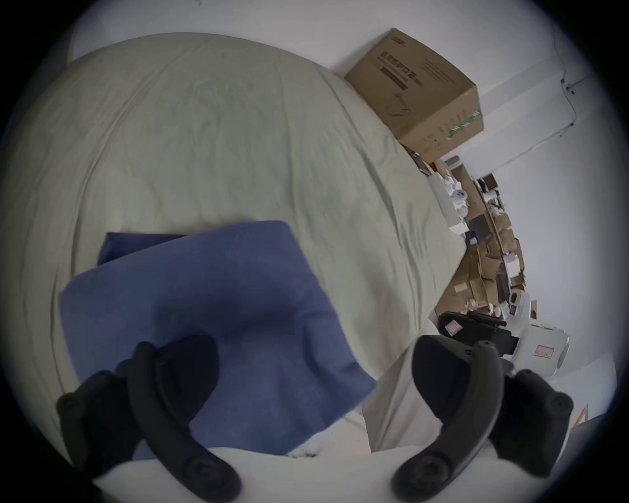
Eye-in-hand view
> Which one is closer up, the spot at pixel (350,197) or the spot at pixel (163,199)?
The spot at pixel (163,199)
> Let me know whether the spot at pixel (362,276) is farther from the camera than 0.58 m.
No
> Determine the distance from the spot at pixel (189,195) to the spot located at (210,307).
Around 0.114 m
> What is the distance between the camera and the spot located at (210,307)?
Around 0.118 m
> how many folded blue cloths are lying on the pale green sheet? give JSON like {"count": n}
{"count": 1}
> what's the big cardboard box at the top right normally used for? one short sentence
It's used for packing, storing or shipping goods.
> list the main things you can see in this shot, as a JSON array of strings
["blue folded cloth", "pale green sheet", "cardboard boxes", "black gripper fingers", "white wall", "white and black device"]
